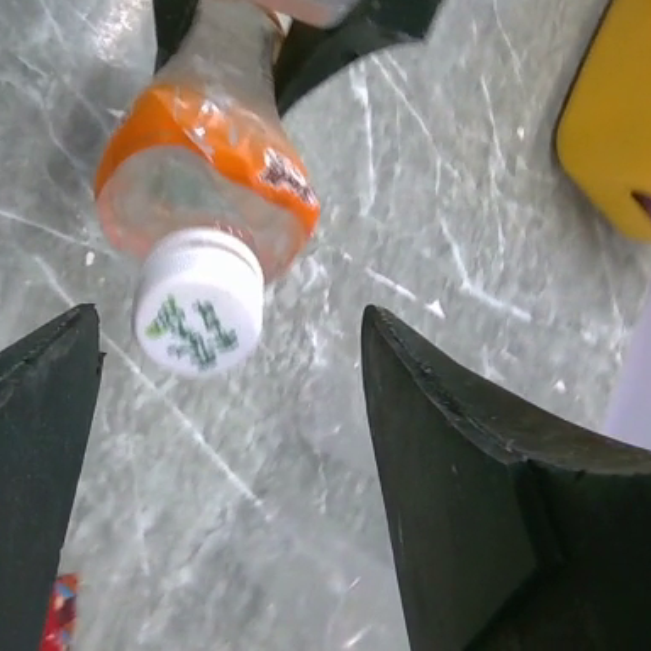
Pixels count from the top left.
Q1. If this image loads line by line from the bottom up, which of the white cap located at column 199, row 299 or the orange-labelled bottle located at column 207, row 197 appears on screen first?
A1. The white cap

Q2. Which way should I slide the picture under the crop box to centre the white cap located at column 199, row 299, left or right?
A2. Right

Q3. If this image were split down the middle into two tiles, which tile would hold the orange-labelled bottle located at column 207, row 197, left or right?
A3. Left

